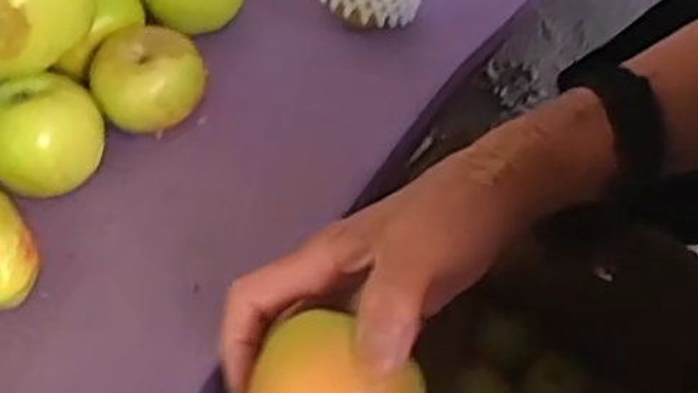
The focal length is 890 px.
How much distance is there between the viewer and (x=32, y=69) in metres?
0.46

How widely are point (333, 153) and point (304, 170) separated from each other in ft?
0.06

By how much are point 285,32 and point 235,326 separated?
0.25 m

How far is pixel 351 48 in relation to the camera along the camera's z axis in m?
0.54

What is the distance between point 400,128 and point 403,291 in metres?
0.17

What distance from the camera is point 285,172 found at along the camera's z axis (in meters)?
0.48

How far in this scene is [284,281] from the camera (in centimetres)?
36.6

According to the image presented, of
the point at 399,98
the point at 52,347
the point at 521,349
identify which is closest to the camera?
the point at 52,347

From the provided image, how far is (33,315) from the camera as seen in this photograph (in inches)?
17.76

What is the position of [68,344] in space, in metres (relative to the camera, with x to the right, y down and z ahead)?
(-0.139, 0.073, 0.449)

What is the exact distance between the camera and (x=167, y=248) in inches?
18.48

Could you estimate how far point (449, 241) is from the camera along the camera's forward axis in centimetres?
34.2

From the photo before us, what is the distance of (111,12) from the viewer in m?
0.51

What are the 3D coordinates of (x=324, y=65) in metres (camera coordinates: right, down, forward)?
(-0.015, -0.079, 0.536)

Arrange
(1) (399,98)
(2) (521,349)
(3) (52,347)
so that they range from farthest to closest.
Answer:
(2) (521,349) > (1) (399,98) > (3) (52,347)

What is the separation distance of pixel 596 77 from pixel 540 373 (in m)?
0.46

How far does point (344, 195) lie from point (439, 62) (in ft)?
0.34

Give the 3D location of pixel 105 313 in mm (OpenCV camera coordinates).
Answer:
(-122, 59, 456)

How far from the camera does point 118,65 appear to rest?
478 millimetres

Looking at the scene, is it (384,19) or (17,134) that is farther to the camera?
(384,19)

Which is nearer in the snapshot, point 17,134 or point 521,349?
point 17,134

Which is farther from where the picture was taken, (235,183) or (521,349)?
(521,349)

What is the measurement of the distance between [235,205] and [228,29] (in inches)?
5.30
